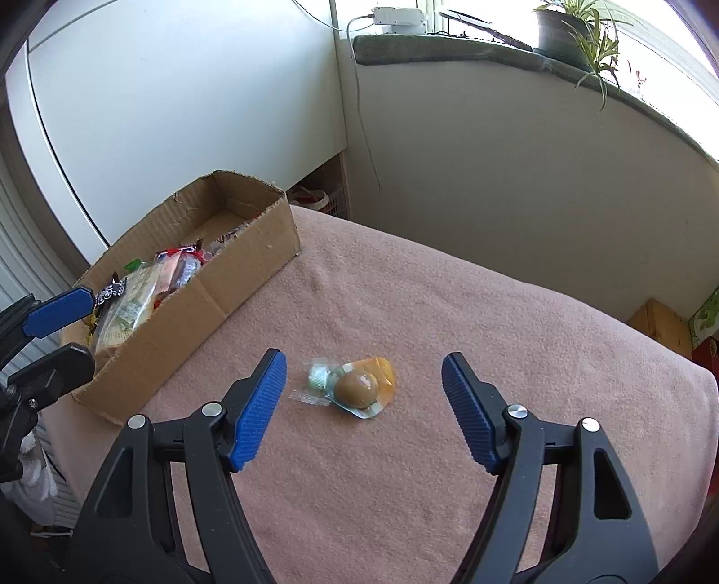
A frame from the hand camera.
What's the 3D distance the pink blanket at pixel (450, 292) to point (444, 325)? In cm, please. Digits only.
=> 3.2
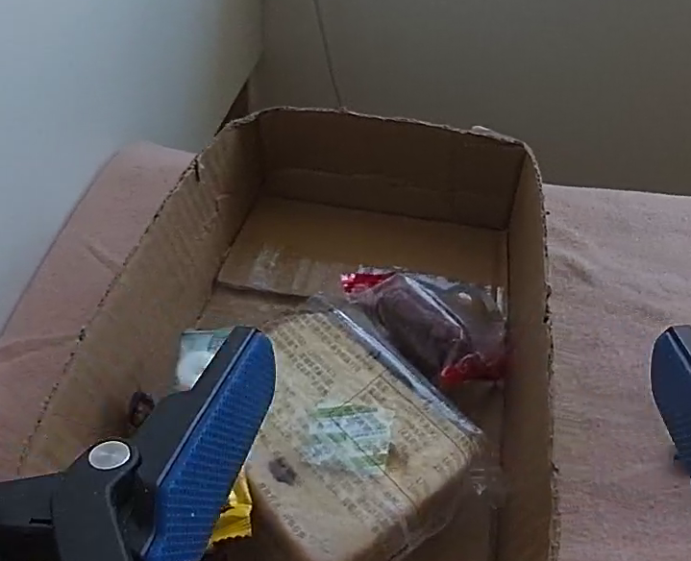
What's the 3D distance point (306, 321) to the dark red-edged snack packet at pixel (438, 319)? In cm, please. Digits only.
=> 5.5
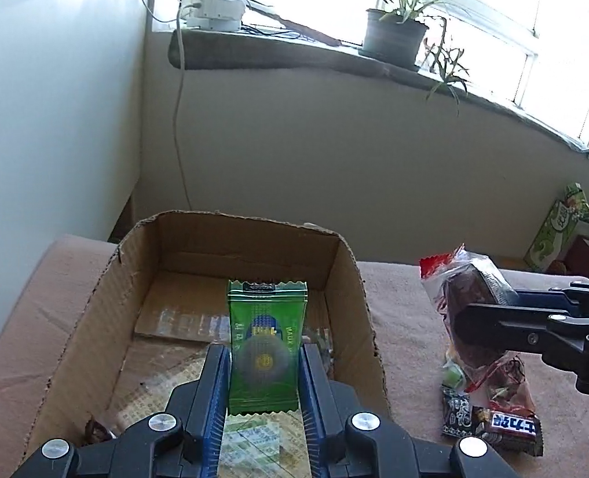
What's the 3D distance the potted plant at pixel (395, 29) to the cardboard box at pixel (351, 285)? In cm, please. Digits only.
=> 63.7
